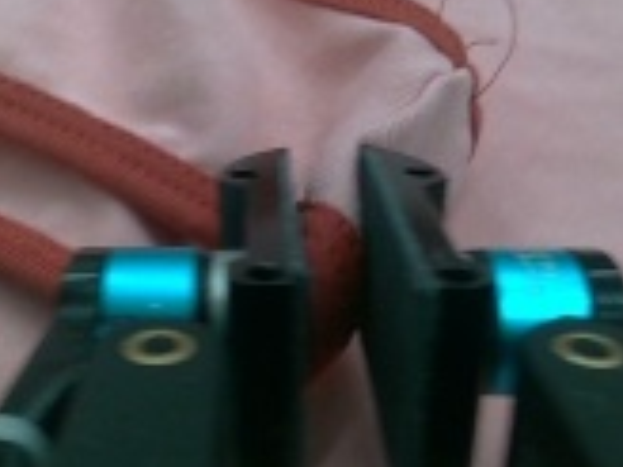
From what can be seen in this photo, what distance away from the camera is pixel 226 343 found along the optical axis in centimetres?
7.7

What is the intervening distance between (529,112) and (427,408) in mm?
81

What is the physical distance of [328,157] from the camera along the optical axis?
0.11 m

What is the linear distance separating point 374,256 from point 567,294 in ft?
0.07

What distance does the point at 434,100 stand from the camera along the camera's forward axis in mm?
119

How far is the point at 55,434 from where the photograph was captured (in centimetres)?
7.0

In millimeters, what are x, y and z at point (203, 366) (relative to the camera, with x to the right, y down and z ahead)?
(-9, 11, 68)

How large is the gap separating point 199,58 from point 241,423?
6.0cm

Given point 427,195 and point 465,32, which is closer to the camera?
point 427,195

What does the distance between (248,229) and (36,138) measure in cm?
3.5

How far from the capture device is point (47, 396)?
0.234ft

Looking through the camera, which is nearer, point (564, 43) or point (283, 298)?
point (283, 298)

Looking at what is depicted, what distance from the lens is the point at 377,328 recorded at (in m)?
0.09

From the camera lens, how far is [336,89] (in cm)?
12.9

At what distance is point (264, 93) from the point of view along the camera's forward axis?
12.2 centimetres

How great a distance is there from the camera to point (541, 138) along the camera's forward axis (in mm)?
143

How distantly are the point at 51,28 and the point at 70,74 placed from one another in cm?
1.1

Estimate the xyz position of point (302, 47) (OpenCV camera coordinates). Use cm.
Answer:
(-0.2, -3.1, 13.7)

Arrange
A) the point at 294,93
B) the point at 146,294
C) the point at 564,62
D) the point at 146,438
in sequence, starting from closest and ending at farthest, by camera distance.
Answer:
1. the point at 146,438
2. the point at 146,294
3. the point at 294,93
4. the point at 564,62

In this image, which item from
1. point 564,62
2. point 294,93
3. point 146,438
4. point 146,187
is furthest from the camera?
point 564,62

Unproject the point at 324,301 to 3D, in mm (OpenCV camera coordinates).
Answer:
(1, 8, 94)

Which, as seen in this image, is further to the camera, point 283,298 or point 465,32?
point 465,32
